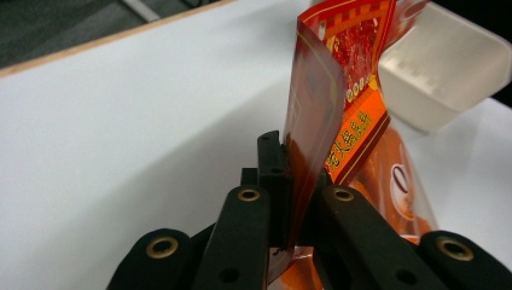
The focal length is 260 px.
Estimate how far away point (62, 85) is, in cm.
25.3
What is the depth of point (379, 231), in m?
0.060
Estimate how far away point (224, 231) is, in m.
0.060
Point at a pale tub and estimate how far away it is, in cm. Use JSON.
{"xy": [447, 67], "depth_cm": 37.1}
